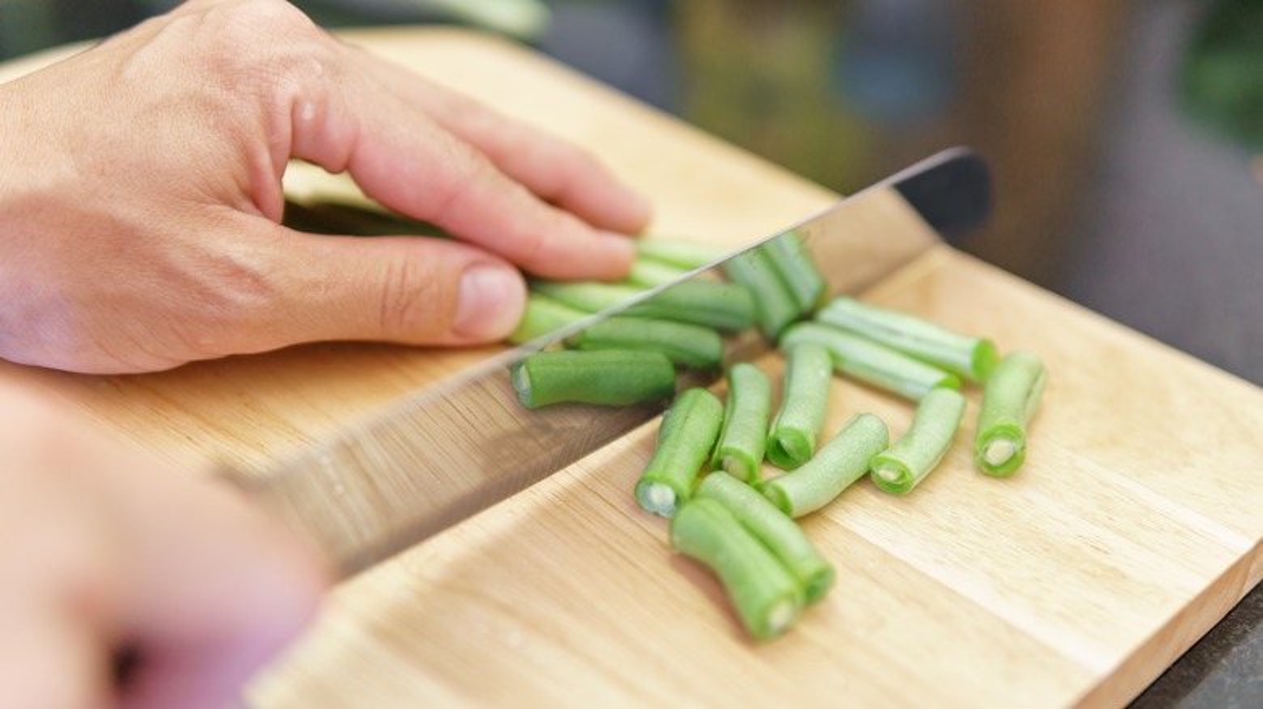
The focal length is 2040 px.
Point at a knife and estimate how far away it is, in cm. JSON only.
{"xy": [528, 445], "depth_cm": 43.9}
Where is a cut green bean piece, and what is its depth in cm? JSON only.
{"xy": [873, 361], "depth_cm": 48.2}
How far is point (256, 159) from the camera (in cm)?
46.0
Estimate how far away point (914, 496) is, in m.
0.45
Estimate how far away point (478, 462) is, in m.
0.43
